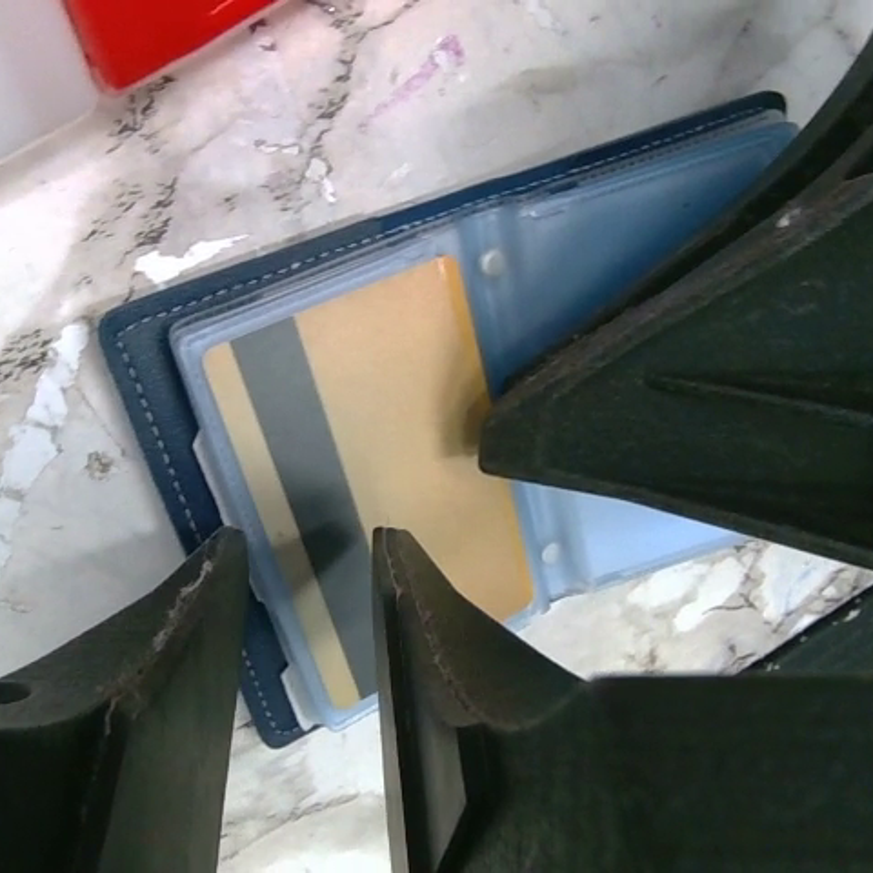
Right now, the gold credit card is 3 cm from the gripper tips.
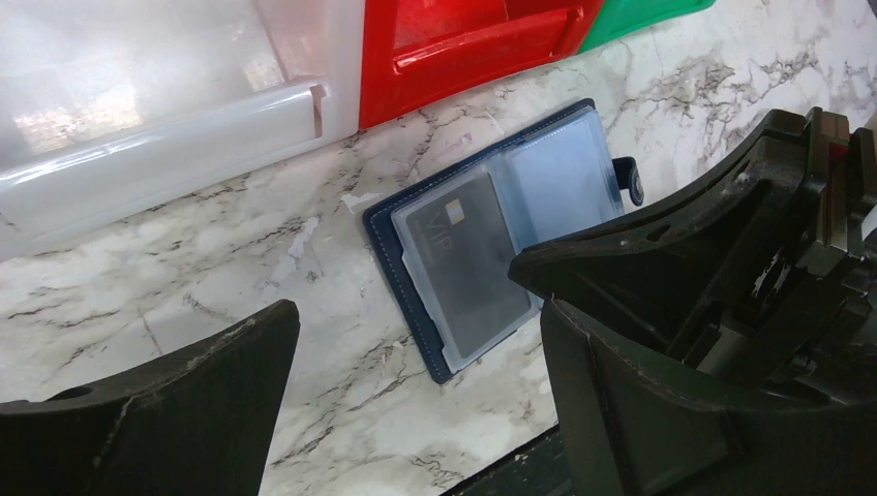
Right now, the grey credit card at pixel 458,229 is 8 cm from the gripper tips.
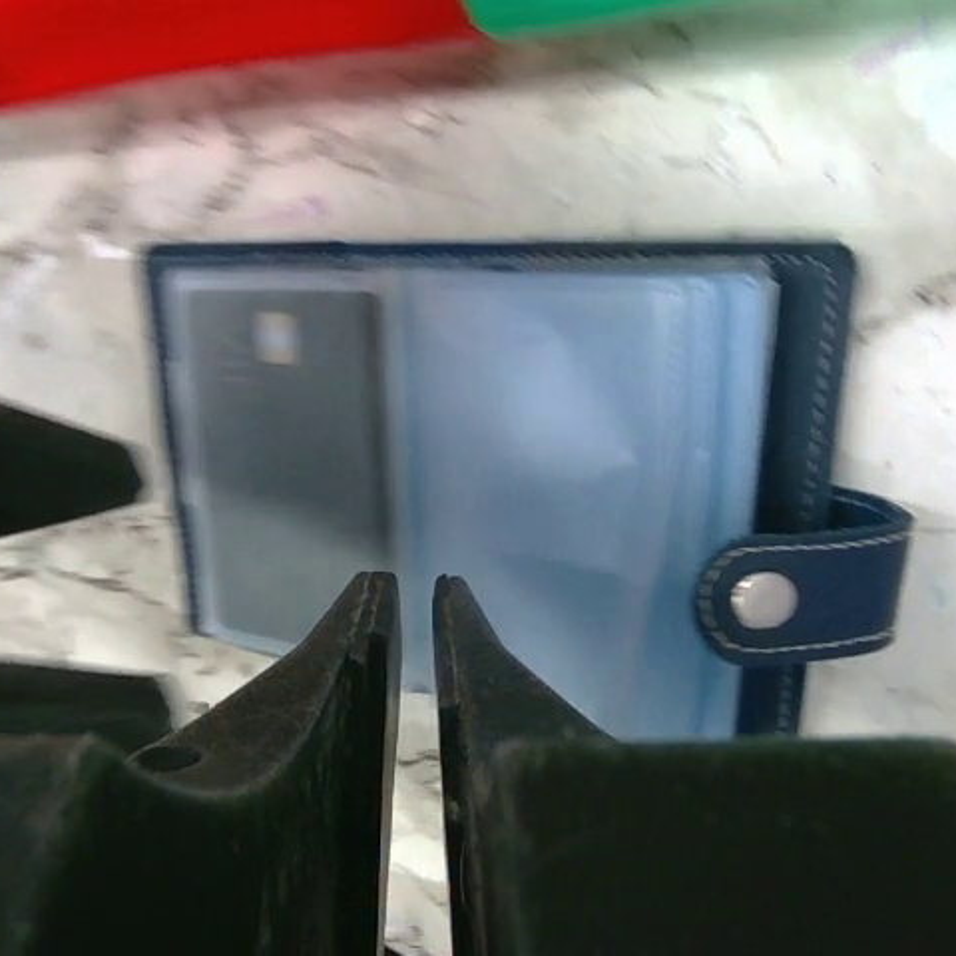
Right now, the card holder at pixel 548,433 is 4 cm from the gripper tips.
